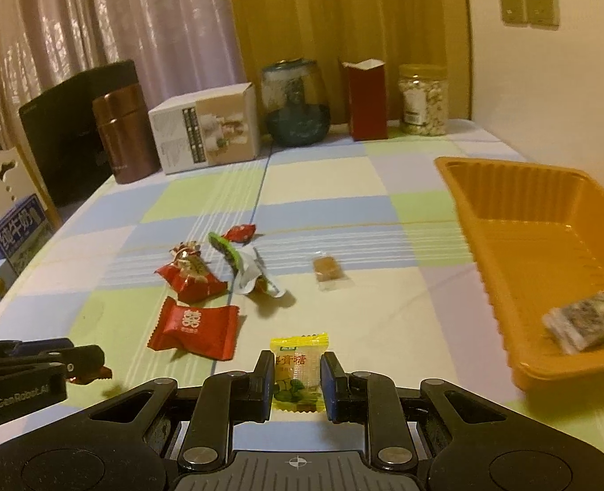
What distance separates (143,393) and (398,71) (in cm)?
73.2

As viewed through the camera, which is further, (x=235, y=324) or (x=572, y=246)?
(x=572, y=246)

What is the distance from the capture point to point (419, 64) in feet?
1.886

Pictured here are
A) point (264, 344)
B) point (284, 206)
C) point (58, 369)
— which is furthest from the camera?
point (284, 206)

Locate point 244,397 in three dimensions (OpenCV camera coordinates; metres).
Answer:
(-0.016, 0.042, 0.086)

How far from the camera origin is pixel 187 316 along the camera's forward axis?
0.239m

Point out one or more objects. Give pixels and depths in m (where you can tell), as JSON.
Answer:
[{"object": "clear-wrapped snack", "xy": [586, 321]}, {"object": "white double-happiness character", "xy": [192, 317], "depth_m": 0.239}, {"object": "orange ribbed plastic tray", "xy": [520, 238], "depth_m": 0.300}]

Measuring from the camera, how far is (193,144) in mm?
563

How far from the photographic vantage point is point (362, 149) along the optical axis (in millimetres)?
557

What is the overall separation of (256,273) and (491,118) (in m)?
0.612

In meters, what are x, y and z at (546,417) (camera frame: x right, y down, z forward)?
(0.158, 0.104, 0.149)

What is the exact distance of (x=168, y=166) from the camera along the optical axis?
0.585 metres

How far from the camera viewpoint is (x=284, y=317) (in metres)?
0.261

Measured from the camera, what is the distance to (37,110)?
0.687 meters

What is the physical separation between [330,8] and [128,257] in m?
0.596

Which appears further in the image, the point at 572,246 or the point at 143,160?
the point at 143,160

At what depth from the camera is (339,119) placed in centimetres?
68.5

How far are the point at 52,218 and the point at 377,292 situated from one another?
1.030 metres
